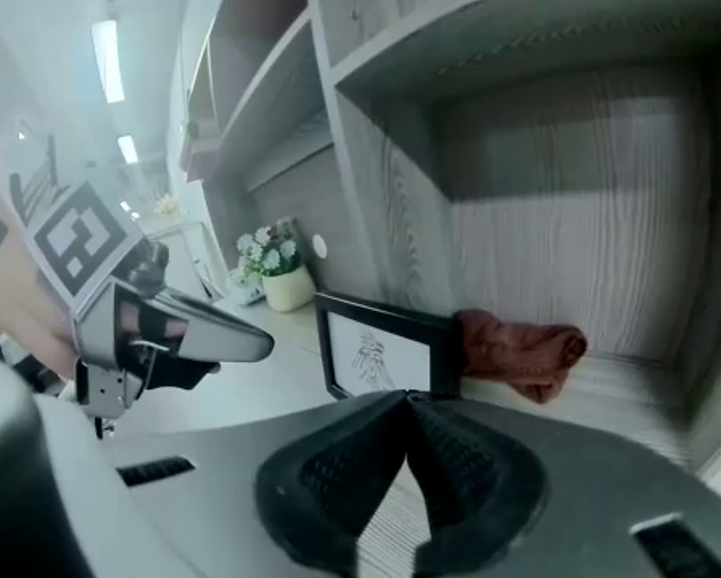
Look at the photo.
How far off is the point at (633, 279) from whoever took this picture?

129 mm from the camera.

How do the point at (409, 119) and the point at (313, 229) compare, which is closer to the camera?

Going with the point at (409, 119).

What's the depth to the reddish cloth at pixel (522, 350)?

Estimated at 195 mm.

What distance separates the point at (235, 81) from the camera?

I'd say 323 mm.

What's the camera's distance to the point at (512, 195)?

Around 188 mm.

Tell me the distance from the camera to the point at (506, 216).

201 mm.

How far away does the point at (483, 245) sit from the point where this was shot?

Roughly 231 mm.

